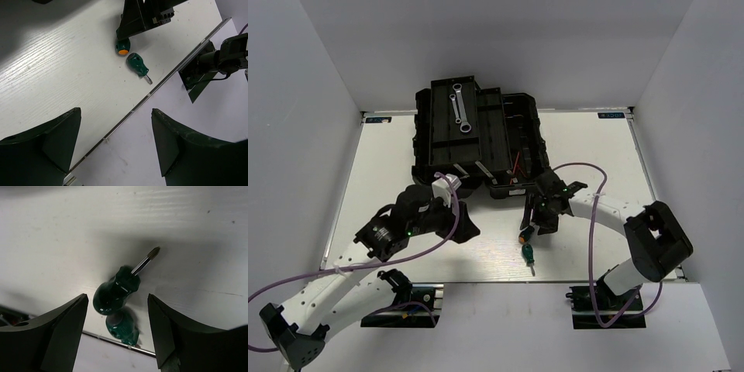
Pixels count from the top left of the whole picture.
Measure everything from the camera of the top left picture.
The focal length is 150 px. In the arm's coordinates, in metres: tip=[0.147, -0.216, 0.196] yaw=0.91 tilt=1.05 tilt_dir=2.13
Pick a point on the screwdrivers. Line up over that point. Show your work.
Screwdrivers: at (138, 66)
Going straight down, the gripper lands at: (73, 107)
Error right in the image ≈ 0.138 m
Error up in the image ≈ 0.096 m
Image right, in the arm's axes = (cos(yaw), sin(yaw)) = (cos(0.91), sin(0.91)) = (0.614, 0.790)
Image up, in the arm's axes = (-sin(yaw), cos(yaw)) = (-0.790, 0.614)
Move = error right × image right + error up × image up = 0.138 × (0.614, 0.790) + 0.096 × (-0.790, 0.614) = (0.009, 0.168) m
New position = tip + move = (0.147, -0.216) + (0.009, 0.168) = (0.156, -0.048) m
Length of the move = √(0.009² + 0.168²) = 0.168 m
Lined up before moving (within 0.02 m)? 0.168 ≥ 0.02, so no
